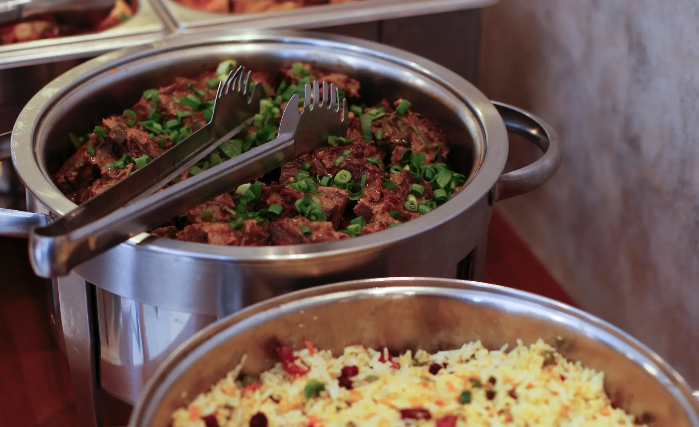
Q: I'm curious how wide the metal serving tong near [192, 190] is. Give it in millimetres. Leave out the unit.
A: 38
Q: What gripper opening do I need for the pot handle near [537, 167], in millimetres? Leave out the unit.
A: 46
